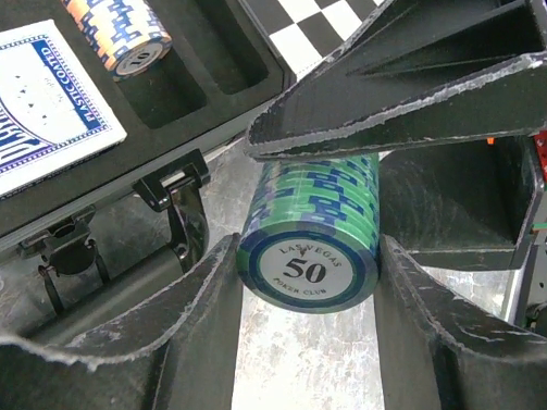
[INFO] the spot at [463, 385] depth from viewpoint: 6 cm
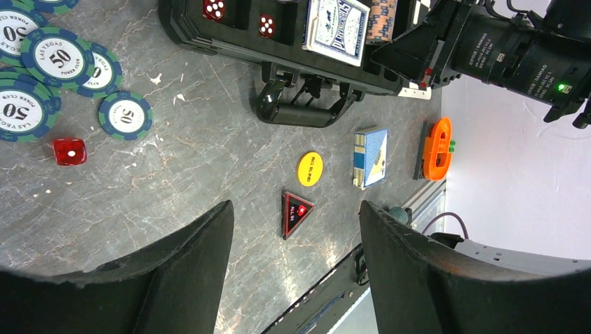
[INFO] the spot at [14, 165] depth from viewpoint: 21 cm
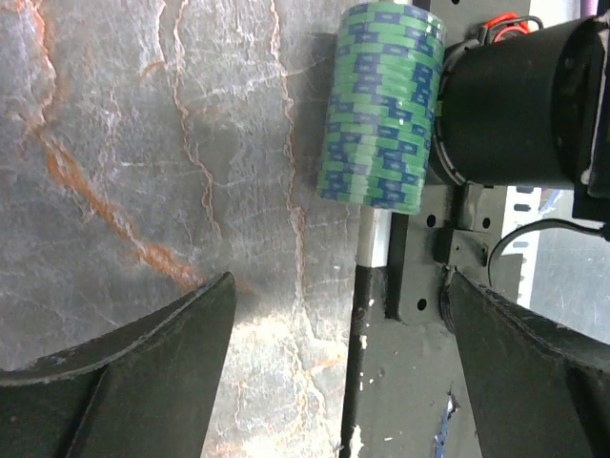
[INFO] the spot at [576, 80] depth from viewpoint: 13 cm
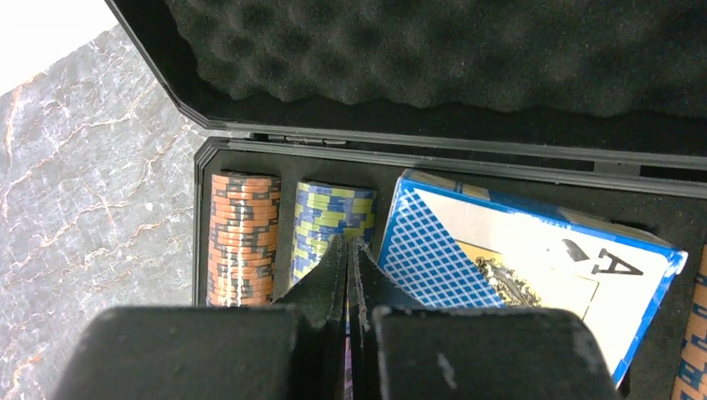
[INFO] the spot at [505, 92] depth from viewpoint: 13 cm
